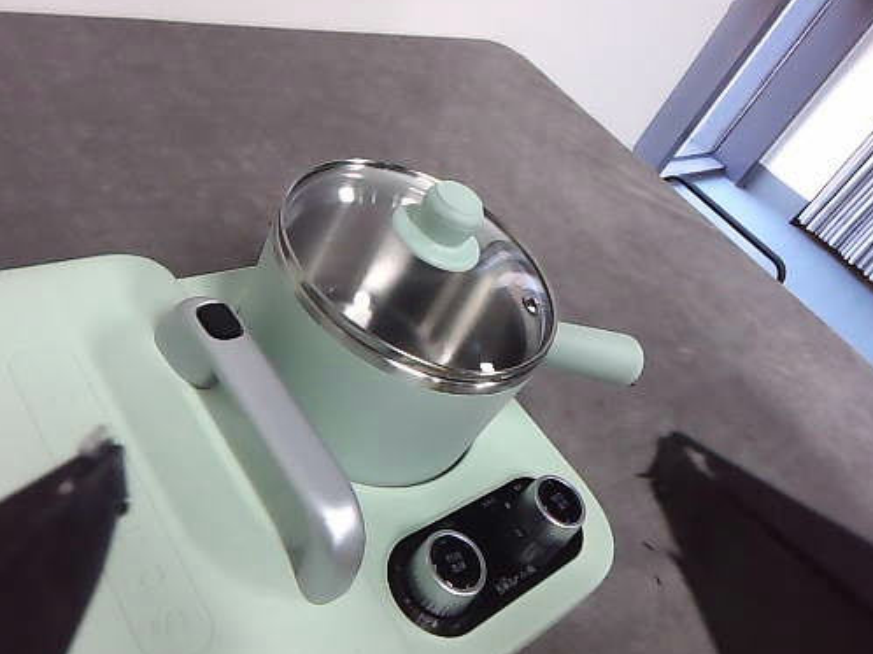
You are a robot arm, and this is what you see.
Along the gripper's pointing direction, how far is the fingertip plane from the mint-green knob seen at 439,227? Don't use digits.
Ten inches

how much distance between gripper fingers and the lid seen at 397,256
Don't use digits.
Eleven inches

